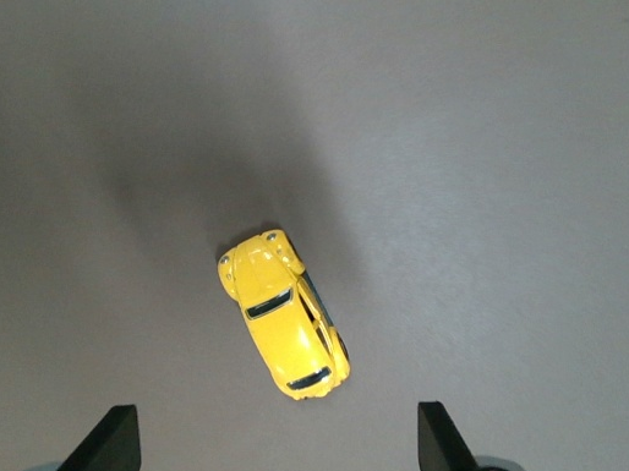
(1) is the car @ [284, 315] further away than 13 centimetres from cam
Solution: yes
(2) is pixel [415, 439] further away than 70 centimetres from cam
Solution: no
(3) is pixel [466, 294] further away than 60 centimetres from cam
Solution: no
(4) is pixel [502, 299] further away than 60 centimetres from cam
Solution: no
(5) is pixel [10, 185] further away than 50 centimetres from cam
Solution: no
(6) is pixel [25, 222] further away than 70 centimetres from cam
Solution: no
